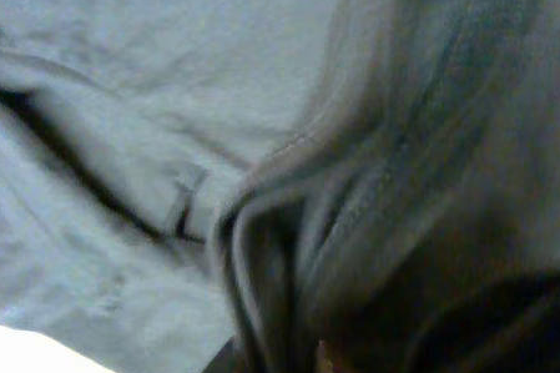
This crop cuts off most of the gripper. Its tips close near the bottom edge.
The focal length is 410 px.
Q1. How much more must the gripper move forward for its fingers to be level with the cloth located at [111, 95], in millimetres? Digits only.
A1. 143

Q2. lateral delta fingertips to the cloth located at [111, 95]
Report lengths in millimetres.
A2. 89 left

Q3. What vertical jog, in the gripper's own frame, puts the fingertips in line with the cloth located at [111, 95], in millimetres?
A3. 38 up

